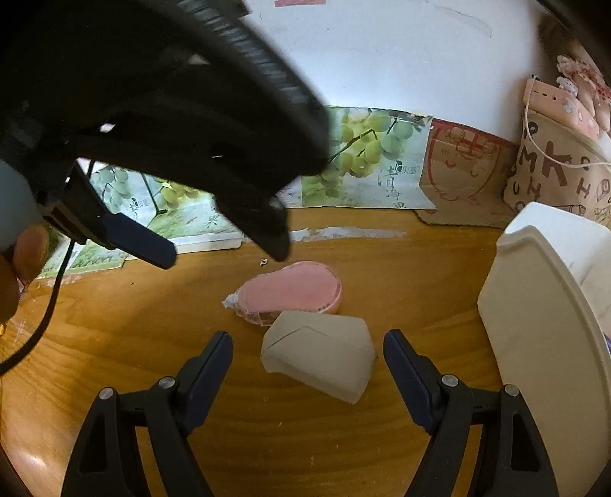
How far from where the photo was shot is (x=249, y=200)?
65 mm

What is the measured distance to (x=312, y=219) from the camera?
236mm

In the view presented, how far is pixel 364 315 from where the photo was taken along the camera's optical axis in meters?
0.155

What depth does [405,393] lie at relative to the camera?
81 mm

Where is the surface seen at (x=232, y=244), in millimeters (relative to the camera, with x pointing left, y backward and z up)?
(72, -214, 24)

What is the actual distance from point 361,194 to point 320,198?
5.0cm

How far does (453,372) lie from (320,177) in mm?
243

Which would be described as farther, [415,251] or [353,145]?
[353,145]

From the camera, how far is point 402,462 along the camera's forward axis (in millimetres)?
87

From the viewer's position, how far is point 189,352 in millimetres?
140

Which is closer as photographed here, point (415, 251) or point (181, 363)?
point (181, 363)

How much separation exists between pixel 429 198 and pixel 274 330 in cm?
24.2

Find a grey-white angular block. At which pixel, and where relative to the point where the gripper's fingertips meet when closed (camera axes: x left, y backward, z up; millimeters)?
(320, 355), offset (-5, 16, -6)

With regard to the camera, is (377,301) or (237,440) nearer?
(237,440)

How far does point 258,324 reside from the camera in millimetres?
153

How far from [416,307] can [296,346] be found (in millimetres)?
93

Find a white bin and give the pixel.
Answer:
(542, 344)

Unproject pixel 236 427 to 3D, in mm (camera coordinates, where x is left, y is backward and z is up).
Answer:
(41, -106, -88)

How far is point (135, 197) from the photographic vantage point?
0.842ft
